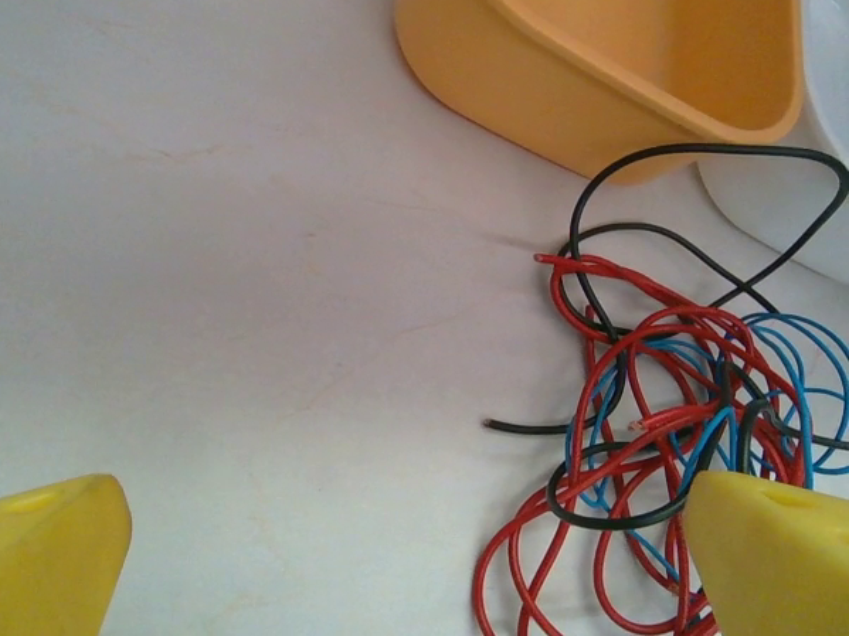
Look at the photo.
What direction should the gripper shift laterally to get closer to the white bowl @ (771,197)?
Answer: right
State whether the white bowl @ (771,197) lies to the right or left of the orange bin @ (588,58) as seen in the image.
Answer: right
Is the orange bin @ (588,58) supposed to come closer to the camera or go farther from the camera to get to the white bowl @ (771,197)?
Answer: farther
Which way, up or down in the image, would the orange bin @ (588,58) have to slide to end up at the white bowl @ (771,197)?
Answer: down
